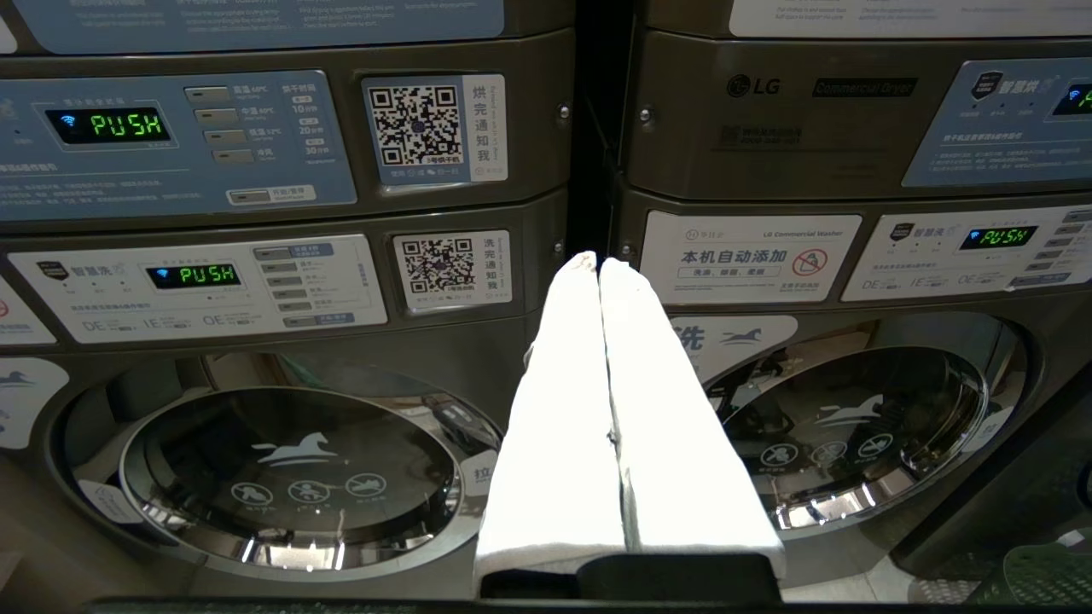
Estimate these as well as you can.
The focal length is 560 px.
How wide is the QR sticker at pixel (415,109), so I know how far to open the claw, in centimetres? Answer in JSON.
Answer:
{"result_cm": 6.1}
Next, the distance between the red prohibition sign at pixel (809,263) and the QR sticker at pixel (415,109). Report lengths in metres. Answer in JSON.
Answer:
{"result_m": 0.390}
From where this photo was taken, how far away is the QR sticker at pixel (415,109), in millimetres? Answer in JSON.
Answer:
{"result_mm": 407}
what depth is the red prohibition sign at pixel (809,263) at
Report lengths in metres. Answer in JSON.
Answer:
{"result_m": 0.540}
